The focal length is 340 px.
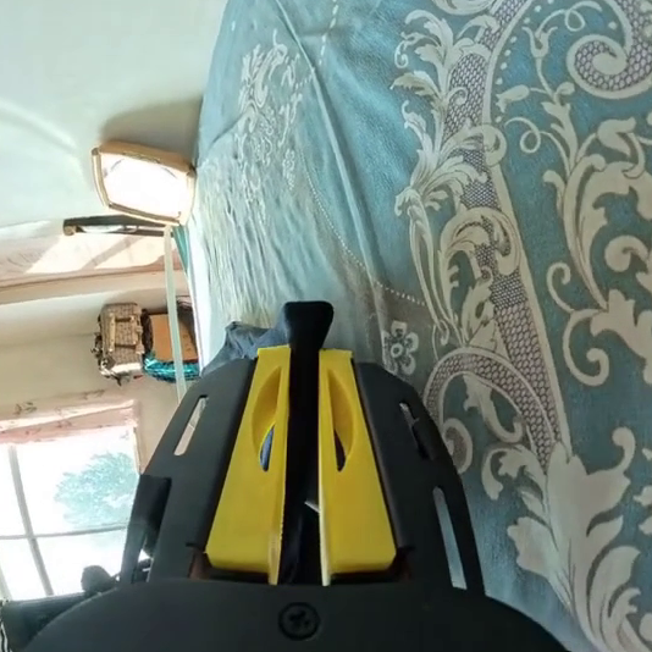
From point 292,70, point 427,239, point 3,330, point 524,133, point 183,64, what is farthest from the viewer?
point 3,330

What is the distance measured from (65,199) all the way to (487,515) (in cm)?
183.8

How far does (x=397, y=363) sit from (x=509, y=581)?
176 mm

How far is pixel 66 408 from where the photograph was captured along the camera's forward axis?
3055mm

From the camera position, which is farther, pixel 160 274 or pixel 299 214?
pixel 160 274

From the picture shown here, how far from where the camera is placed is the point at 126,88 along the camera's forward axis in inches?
32.21

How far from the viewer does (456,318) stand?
21.0 cm

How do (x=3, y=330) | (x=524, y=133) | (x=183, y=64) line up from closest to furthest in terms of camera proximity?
(x=524, y=133), (x=183, y=64), (x=3, y=330)

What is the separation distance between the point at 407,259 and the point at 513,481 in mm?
167

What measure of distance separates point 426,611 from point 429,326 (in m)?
0.206

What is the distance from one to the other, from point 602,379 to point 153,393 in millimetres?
4117

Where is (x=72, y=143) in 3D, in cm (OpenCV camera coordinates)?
(-90.9, -69.9, 95.7)

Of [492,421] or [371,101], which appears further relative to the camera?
[371,101]

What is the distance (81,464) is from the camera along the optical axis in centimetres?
316.0

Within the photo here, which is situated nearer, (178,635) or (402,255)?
(178,635)

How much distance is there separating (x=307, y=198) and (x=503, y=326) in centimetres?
29.4

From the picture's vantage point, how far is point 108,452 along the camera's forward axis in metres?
3.331

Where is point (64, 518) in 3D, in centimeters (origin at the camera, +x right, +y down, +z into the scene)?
(-312.0, 224.1, 292.7)

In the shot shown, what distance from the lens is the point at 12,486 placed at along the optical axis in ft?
8.881

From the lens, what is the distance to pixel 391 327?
27.4 cm

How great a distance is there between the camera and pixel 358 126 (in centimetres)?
28.9

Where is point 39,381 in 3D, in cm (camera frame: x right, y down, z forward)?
(-321.5, 55.7, 299.7)

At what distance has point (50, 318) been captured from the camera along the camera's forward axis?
8.838ft
